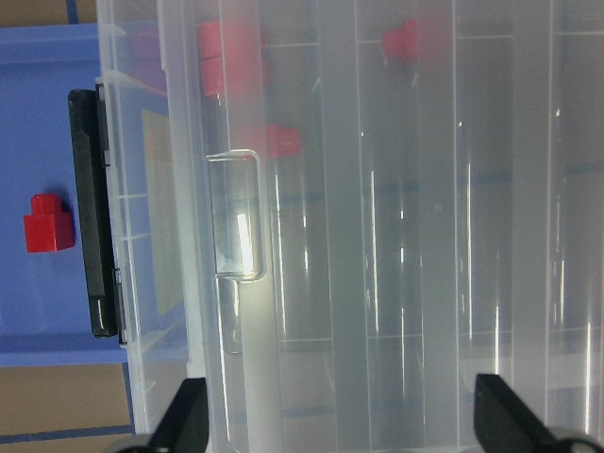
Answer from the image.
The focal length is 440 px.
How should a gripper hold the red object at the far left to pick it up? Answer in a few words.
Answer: Gently pinch its opposite sides.
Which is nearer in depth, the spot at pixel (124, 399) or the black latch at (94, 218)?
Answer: the black latch at (94, 218)
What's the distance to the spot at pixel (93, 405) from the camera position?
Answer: 0.482 m
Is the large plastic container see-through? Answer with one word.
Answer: Yes
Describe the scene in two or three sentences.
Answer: A clear plastic container with ridged sides fills most of the view, with a long black piece attached along its left side. Several red blocks are visible, some seen through the clear plastic and one out in the open on a blue surface at the left. Dark gripper fingers show along the bottom edge.
